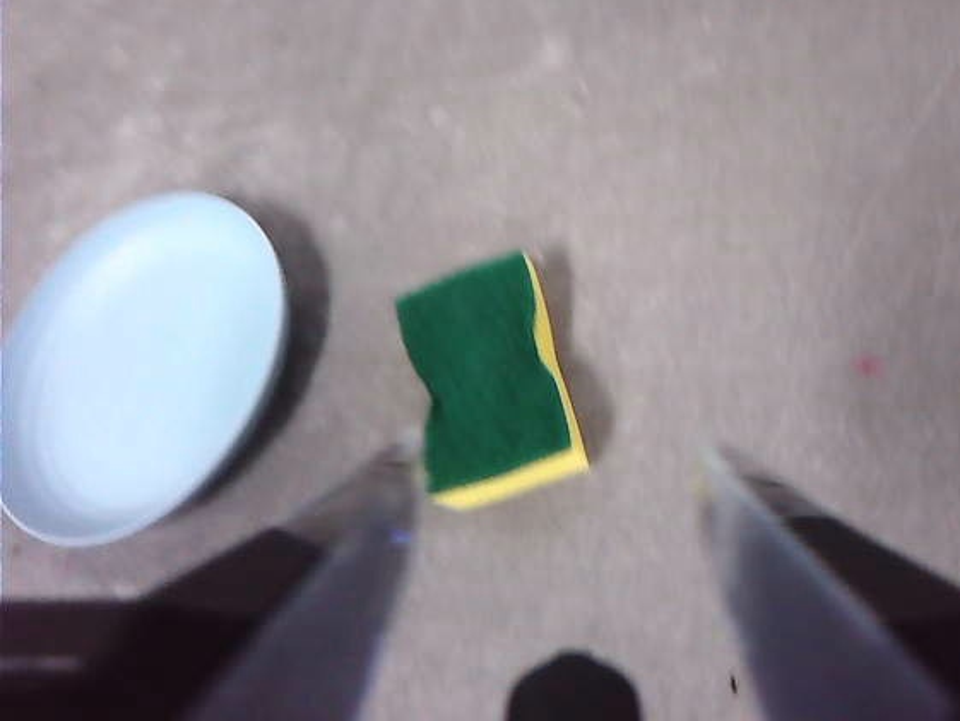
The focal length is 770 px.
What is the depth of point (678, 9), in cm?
41.1
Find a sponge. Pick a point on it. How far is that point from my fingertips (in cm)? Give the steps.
Where the fingertips would meet: at (560, 456), depth ≈ 13.4 cm
Sponge: at (503, 437), depth ≈ 31.6 cm
Forward = object depth - fingertip depth = 31.6 - 13.4 = 18.2 cm
Right of the fingertips ≈ -2.3 cm
Down from the fingertips ≈ 2.7 cm
Distance = √(forward² + right² + down²) = √(18.2² + (-2.3)² + 2.7²) = 18.5 cm
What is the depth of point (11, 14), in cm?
66.2
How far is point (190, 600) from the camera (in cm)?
7.7
